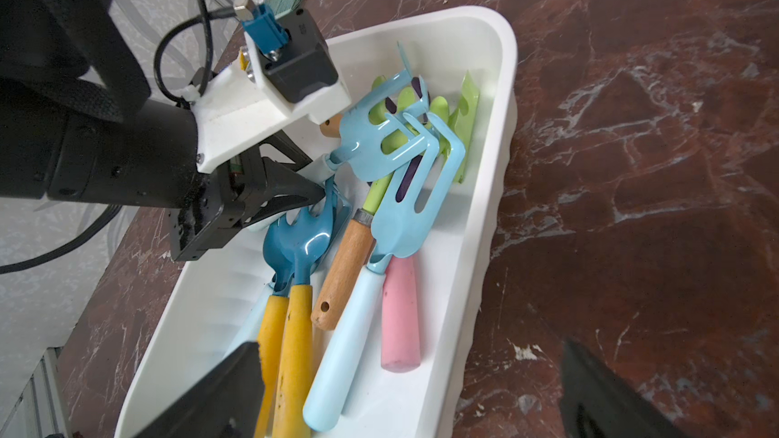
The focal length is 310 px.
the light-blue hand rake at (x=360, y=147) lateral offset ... Left: 4 centimeters
